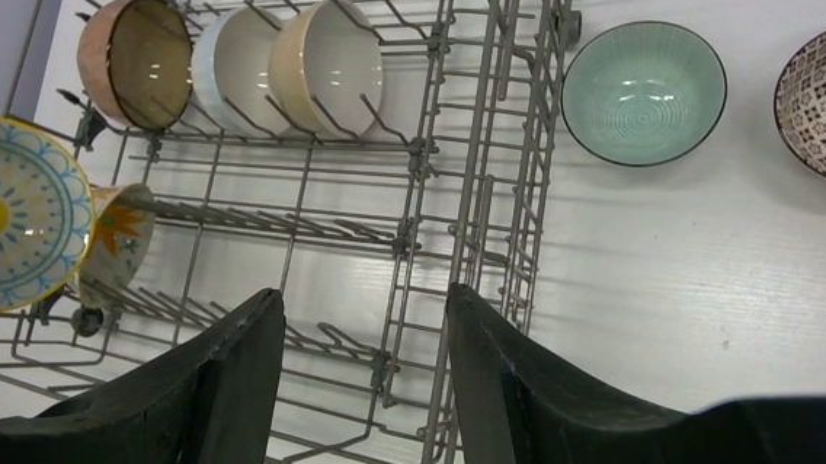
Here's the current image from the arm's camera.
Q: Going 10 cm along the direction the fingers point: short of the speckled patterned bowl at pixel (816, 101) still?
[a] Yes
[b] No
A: [a]
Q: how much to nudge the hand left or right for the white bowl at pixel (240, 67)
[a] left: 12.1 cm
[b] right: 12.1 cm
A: [a]
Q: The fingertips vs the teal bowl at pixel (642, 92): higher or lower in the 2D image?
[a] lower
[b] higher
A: [a]
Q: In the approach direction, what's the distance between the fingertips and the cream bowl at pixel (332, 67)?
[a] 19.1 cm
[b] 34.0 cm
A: [b]
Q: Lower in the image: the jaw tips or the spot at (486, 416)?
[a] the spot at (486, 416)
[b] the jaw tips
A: [a]
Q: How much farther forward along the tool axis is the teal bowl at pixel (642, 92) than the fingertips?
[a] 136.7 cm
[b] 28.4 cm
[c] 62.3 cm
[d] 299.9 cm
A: [b]
